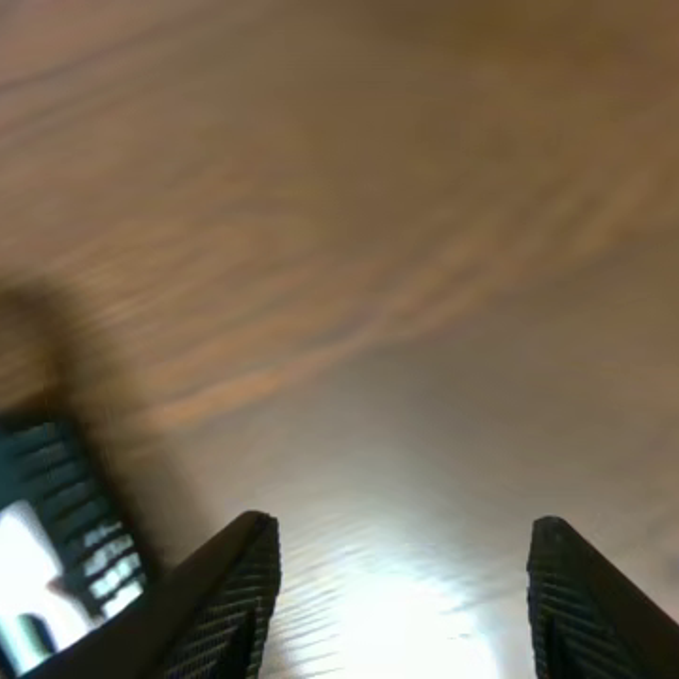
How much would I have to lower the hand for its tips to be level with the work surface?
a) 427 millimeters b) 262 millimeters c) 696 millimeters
b
